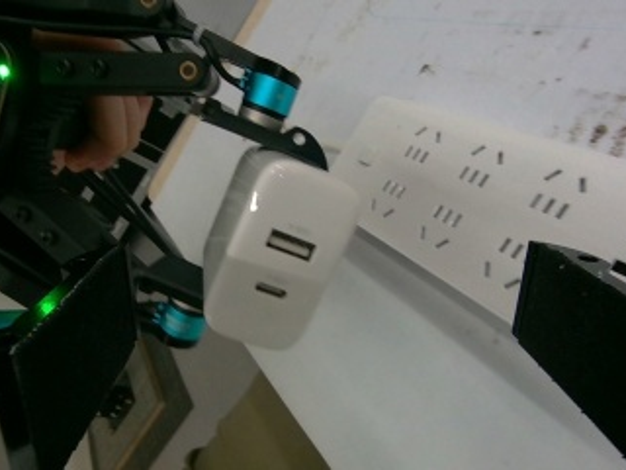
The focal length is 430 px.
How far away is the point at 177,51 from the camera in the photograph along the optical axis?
11.6cm

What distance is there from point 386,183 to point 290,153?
0.516ft

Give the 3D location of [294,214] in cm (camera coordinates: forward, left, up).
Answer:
(10.2, 0.5, 0.5)

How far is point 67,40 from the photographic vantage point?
0.128 meters

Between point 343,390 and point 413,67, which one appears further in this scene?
point 413,67

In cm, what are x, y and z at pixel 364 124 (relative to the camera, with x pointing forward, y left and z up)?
(30.2, -3.6, 7.8)

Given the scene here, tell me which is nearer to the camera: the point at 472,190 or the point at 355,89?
the point at 472,190

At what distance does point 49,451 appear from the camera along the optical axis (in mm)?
63

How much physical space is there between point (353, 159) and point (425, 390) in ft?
0.503

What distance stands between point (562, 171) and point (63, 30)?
21.0 cm

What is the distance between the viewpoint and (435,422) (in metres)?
0.230

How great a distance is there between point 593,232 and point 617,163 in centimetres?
3.2

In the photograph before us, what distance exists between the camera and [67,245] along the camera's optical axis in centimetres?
12.1

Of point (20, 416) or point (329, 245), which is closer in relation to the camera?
point (20, 416)

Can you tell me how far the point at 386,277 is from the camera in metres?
0.281

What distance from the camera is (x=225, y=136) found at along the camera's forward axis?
48.5cm

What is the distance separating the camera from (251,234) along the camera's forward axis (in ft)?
0.332

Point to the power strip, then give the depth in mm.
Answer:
(533, 196), 211 mm
